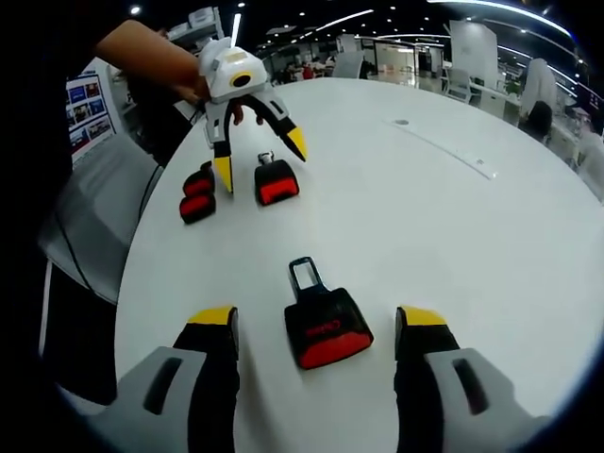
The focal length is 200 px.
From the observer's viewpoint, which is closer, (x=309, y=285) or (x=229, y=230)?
(x=309, y=285)

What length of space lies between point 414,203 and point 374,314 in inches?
5.46

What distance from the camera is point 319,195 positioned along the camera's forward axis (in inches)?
9.53

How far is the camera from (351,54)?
3.876 feet

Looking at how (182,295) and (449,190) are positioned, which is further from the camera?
(449,190)

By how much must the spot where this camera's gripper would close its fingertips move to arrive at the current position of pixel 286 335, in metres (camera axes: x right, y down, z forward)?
(-0.020, 0.021, 0.005)

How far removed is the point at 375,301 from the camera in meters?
0.138

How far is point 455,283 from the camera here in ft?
0.425

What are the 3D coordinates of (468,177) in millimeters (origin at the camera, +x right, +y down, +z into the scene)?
(242, -68, 223)

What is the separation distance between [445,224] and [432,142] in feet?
0.761

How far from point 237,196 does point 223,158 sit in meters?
0.061

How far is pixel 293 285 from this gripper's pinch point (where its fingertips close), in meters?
0.041

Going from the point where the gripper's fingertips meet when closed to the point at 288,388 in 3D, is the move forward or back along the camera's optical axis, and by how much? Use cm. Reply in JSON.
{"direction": "back", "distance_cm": 2.5}

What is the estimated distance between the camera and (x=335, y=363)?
4.32 inches

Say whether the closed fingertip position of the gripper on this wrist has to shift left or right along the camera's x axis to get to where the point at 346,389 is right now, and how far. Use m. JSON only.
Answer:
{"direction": "right", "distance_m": 0.021}

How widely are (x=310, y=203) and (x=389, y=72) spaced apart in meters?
5.947

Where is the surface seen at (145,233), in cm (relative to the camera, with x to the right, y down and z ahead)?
(-27.7, 1.8, 25.9)

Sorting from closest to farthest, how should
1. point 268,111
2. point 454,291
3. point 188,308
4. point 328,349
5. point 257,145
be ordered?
point 328,349 < point 454,291 < point 188,308 < point 268,111 < point 257,145

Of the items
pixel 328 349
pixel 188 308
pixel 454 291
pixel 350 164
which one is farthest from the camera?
pixel 350 164

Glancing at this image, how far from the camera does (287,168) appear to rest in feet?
0.793

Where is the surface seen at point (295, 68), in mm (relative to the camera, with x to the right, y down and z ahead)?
(-311, -3994, 4017)

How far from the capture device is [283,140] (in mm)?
267

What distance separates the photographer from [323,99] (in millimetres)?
687

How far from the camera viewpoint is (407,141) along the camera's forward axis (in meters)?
0.328

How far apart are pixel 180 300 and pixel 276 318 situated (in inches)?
4.21

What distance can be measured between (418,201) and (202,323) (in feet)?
0.765
